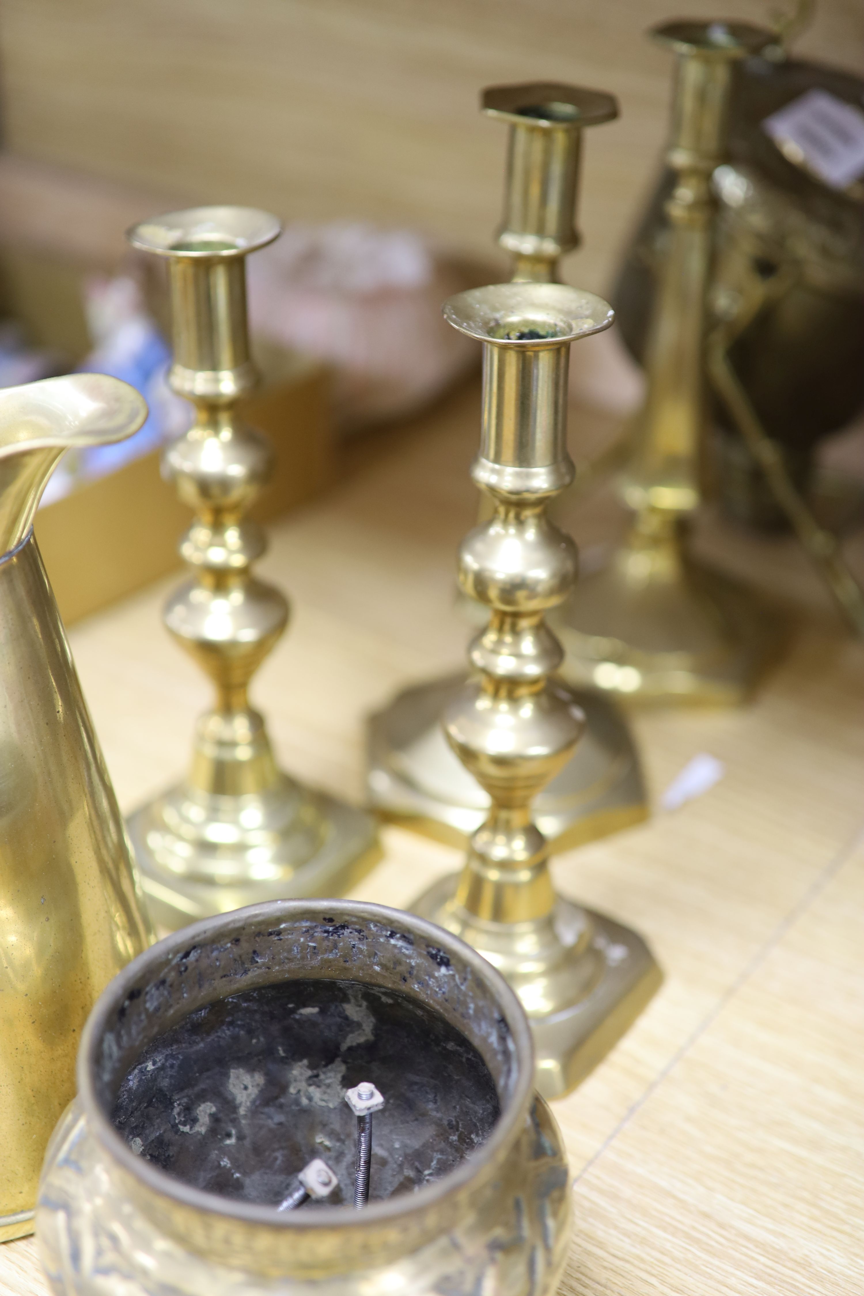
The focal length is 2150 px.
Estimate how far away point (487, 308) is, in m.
0.62
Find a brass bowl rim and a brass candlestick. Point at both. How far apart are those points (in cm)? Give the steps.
Brass bowl rim: at (345, 1211), depth ≈ 49.8 cm
Brass candlestick: at (524, 697), depth ≈ 67.6 cm
Difference in the image plane ≈ 12.5 cm
Depth difference = 67.6 - 49.8 = 17.8 cm
Total distance = √(difference in the image plane² + depth difference²) = √(12.5² + 17.8²) = 21.8 cm
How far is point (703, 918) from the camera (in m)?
0.77
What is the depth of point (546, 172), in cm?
73.7
